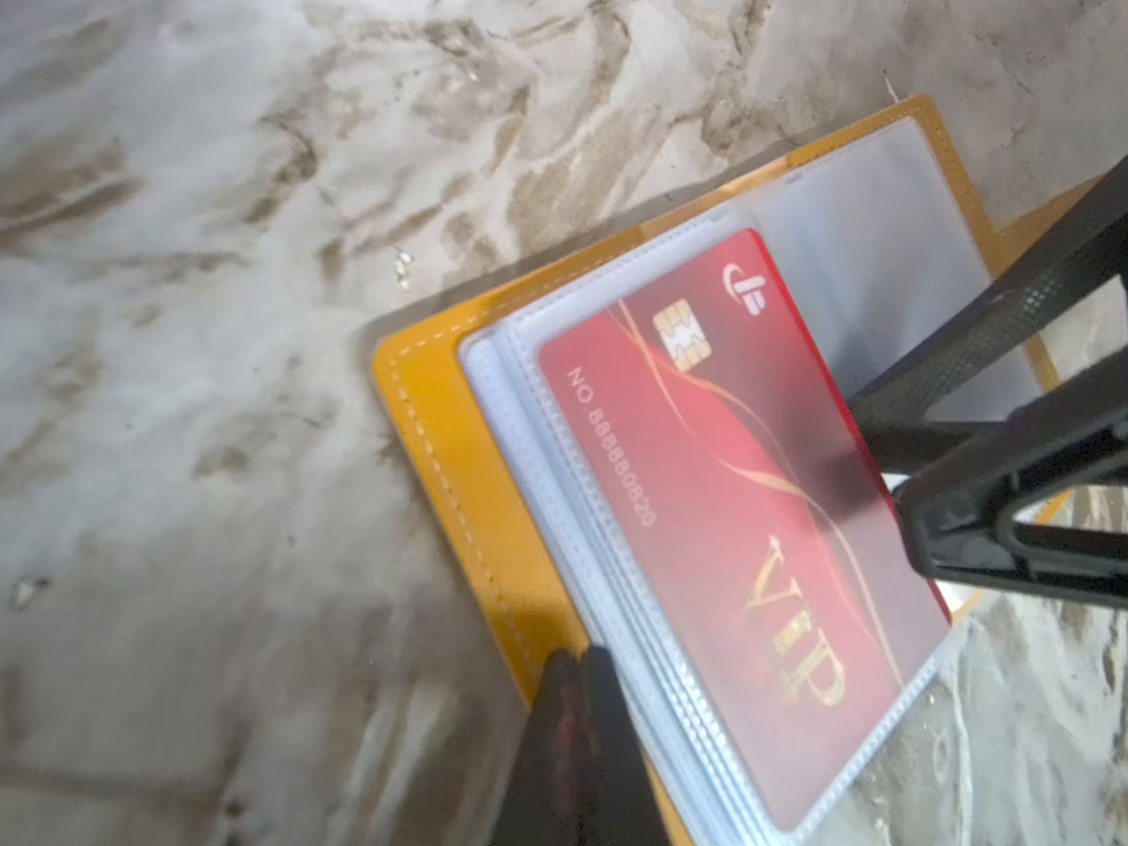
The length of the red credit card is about 3.3 inches.
